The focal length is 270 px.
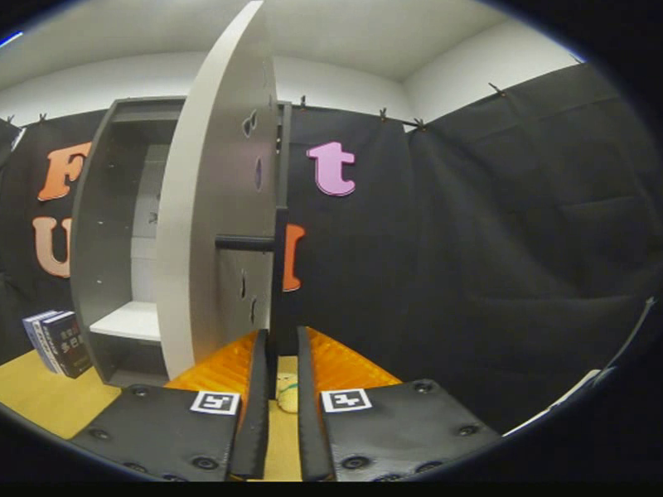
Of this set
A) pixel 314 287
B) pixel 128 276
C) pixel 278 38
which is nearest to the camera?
pixel 128 276

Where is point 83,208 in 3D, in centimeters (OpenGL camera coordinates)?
(-48.9, 9.0, -36.8)

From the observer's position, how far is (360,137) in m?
1.13

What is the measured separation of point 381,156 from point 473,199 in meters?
0.47

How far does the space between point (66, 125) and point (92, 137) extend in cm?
25.7

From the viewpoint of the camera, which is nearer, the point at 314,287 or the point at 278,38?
the point at 314,287

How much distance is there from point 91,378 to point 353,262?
1.05m

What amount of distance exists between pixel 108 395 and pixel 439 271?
1.27m

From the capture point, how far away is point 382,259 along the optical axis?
1.11m

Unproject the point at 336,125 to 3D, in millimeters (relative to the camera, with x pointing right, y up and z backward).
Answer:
(45, 626, -1101)

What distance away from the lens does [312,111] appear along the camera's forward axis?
1.07 m

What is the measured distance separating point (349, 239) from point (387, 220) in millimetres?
201

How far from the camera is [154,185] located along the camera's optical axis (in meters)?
0.65

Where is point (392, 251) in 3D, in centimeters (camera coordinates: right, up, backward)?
(25.8, -1.5, -112.7)

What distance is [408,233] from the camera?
1157 millimetres

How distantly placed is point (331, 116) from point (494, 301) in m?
1.09

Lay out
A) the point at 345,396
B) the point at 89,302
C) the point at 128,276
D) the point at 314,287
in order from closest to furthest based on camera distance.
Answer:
the point at 345,396 → the point at 89,302 → the point at 128,276 → the point at 314,287

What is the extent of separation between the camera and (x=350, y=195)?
108.9 centimetres

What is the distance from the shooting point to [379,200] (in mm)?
1130

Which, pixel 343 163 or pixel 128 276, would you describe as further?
pixel 343 163

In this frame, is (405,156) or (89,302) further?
(405,156)

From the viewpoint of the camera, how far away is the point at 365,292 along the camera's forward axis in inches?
42.65

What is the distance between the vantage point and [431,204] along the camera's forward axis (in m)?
1.14
